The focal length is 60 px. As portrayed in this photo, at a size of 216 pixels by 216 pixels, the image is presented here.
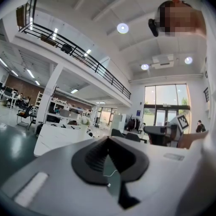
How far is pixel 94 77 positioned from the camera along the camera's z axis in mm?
2590

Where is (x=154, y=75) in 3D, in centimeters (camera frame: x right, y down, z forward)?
(381.5, -262.7, 423.3)

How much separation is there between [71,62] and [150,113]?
573.8cm

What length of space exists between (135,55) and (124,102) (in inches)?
146.53

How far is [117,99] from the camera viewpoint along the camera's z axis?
4.04 meters

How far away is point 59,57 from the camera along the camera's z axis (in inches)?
57.66

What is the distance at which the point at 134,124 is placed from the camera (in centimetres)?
445.9

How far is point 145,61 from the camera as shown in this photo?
3.91 m

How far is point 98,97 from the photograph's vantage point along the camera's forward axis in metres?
5.42

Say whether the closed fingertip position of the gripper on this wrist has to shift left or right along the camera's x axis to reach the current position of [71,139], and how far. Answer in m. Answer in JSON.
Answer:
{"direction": "left", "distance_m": 0.422}

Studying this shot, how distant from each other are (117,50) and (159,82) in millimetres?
4275

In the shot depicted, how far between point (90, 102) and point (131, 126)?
11.122ft

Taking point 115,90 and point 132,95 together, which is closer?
point 115,90

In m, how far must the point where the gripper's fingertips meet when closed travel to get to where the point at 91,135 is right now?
2.62

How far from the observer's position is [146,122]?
4.50 meters

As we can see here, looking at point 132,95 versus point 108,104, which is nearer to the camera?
point 132,95

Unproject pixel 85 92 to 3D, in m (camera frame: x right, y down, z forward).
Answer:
(-1.681, -1.201, 4.596)

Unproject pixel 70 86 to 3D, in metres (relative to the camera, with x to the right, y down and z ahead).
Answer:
(-2.416, -1.345, 3.648)

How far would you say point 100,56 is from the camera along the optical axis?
4428 millimetres

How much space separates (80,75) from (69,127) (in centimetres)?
201.8

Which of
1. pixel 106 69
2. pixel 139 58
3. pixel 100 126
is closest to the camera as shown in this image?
pixel 106 69

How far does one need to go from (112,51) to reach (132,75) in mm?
3064

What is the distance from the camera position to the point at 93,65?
3003 millimetres

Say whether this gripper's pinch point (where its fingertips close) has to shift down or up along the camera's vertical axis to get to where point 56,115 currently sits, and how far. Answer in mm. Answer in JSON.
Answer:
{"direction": "down", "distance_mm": 205}

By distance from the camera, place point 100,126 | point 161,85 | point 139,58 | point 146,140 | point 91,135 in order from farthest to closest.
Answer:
point 100,126, point 161,85, point 139,58, point 91,135, point 146,140

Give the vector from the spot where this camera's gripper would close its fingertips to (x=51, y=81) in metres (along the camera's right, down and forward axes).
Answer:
(-1.741, -0.859, 1.351)

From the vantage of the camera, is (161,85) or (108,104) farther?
(108,104)
